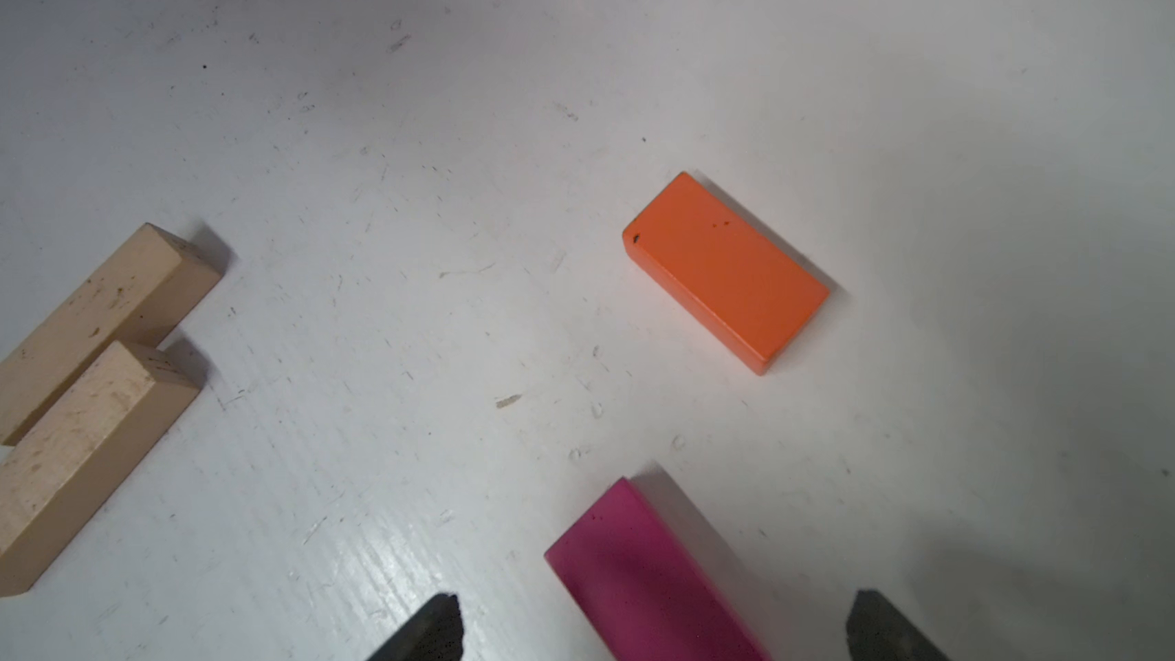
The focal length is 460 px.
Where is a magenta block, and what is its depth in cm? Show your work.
Position in the image: (661, 620)
Edges: (616, 658), (712, 584)
Apparent size = sqrt((712 - 616)**2 + (658 - 584)**2) = 121 px
Real size ~ 3.0 cm
Distance = focal length * real size / apparent size = 460 * 3.0 / 121 = 11.4 cm
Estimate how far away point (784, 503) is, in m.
0.134
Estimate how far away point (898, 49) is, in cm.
17.4
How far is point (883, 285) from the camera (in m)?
0.149
